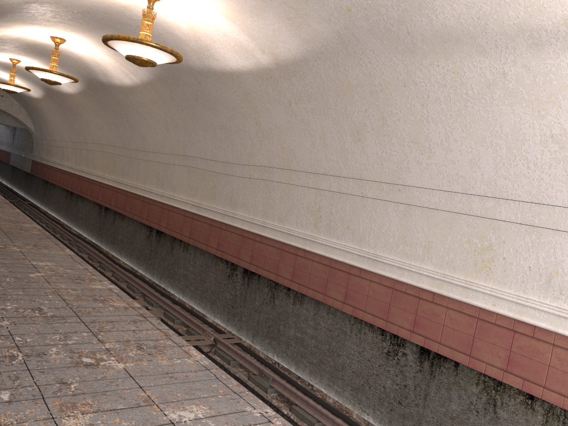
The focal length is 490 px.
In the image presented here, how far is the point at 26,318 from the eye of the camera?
524cm

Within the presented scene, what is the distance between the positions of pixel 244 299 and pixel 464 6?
630 centimetres

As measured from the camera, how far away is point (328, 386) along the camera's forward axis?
7184 mm

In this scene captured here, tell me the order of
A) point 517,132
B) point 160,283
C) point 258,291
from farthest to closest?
1. point 160,283
2. point 258,291
3. point 517,132

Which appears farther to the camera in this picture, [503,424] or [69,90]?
[69,90]

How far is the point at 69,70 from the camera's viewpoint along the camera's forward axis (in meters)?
13.0

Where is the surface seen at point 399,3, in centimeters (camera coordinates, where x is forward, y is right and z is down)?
(463, 108, -197)

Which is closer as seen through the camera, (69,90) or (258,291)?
(258,291)

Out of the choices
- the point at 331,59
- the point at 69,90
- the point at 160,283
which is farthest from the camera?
the point at 69,90

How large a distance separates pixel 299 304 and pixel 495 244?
3451 millimetres

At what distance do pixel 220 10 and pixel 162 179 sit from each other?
641 cm

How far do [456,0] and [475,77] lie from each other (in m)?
0.83

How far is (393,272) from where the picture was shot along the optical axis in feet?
20.9

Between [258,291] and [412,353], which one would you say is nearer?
[412,353]

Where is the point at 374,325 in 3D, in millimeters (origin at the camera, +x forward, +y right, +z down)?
(6661, 1221, 1521)

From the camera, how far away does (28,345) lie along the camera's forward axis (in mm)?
4532

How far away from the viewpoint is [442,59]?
4891 mm

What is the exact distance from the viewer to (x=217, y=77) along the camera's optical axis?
823cm

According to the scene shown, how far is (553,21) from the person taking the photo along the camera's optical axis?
153 inches

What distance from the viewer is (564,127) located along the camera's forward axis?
4.42m

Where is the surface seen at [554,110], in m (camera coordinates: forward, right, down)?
(4.41, 2.43, -0.92)

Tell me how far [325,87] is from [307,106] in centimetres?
61

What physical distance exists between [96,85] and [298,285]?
844 cm
